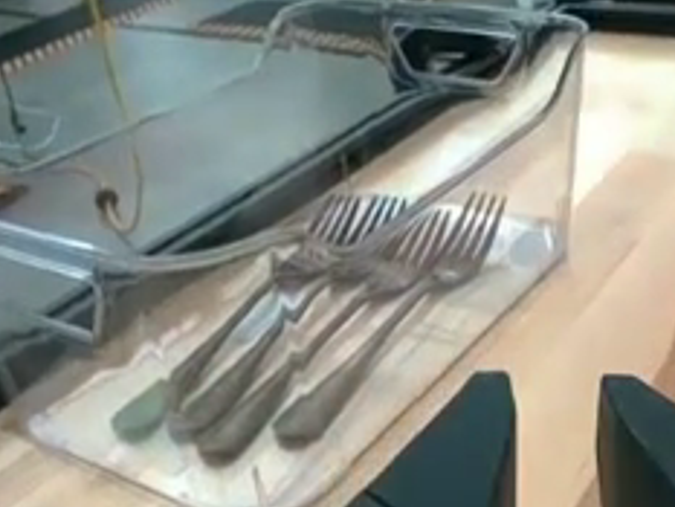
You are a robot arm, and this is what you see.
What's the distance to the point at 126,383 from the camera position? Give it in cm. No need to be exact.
Close to 39 cm.

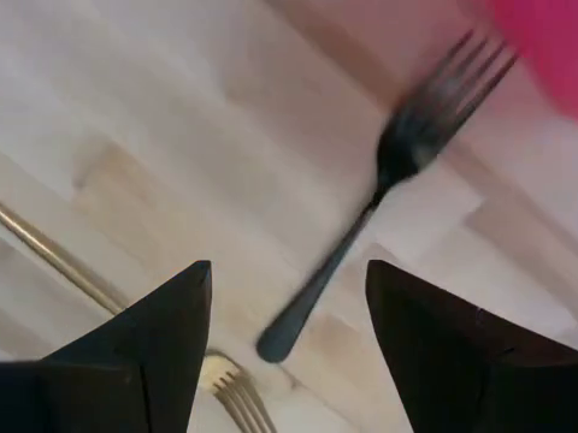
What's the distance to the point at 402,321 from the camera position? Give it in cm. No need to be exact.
Close to 9 cm.

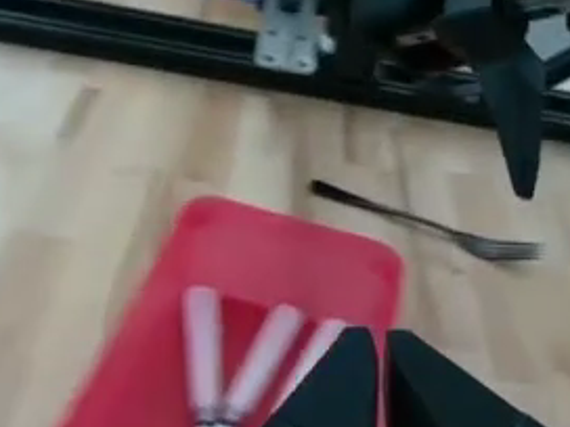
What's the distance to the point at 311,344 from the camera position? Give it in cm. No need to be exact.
Close to 39 cm.

